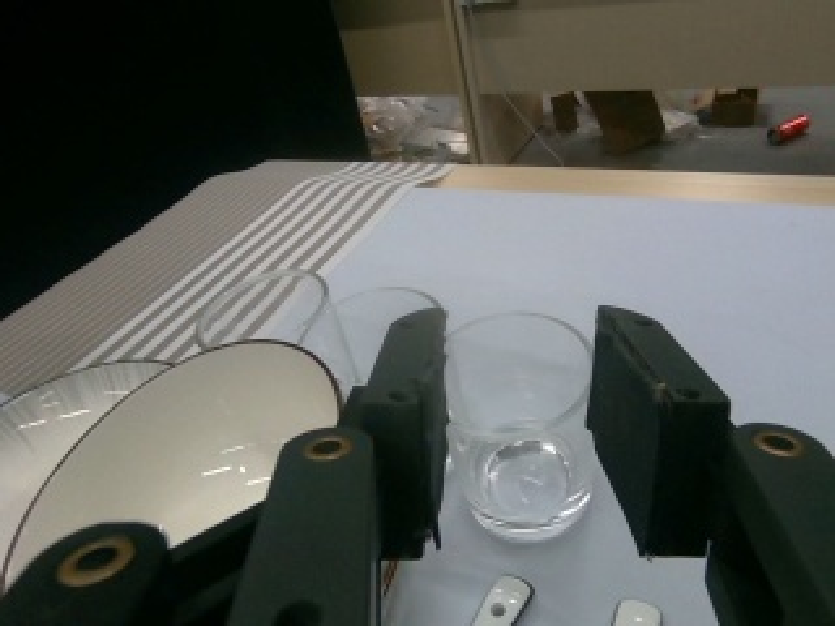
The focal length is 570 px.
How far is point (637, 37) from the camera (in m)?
1.554
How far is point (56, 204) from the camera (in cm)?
100.2
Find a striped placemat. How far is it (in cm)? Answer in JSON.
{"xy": [275, 215], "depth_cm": 59.7}
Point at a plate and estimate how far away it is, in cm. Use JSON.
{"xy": [168, 468], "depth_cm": 22.1}
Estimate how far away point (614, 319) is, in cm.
9.5
